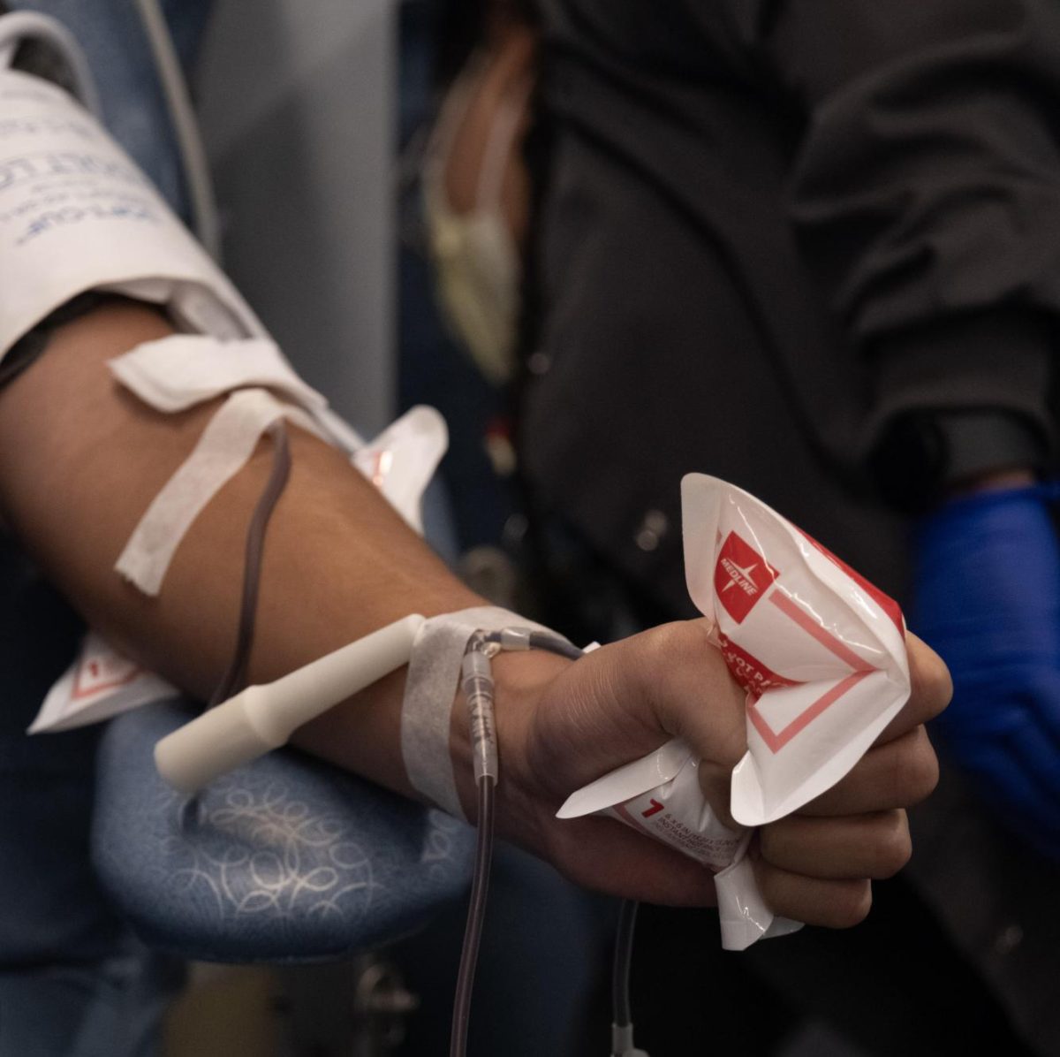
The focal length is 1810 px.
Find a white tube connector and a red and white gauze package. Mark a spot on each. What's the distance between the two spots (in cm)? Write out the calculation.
White tube connector: at (277, 708), depth ~ 50.9 cm
Red and white gauze package: at (788, 687), depth ~ 41.7 cm
Difference in the image plane ~ 13.1 cm
Depth difference = 50.9 - 41.7 = 9.2 cm
Distance = sqrt(difference in the image plane**2 + depth difference**2) = sqrt(13.1**2 + 9.2**2) = 16.0 cm
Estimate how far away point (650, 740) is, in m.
0.449
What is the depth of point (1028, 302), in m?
0.732
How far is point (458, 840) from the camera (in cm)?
53.7
